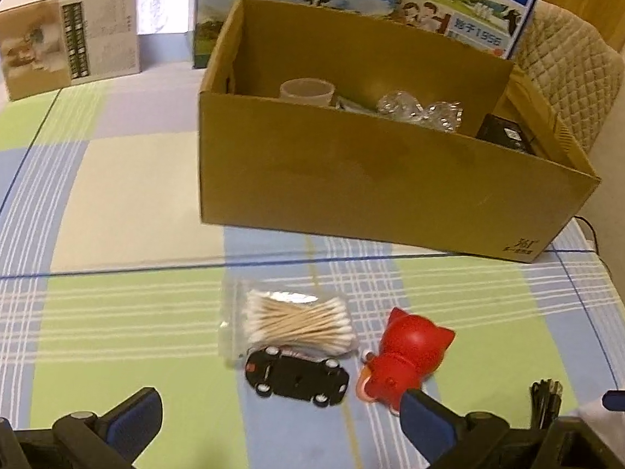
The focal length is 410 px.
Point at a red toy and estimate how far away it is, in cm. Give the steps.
Position in the image: (412, 347)
Edge pixels: (379, 400), (426, 318)
Size in the image = sqrt((426 - 379)^2 + (400 - 318)^2) = 95 px
Physical size: about 6.3 cm
Distance = focal length * physical size / size in the image = 410 * 6.3 / 95 = 27.2 cm
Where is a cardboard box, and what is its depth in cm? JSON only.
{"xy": [276, 165], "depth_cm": 27.5}
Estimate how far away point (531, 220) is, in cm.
30.7
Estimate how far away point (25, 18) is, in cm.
31.1
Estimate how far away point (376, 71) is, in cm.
40.2
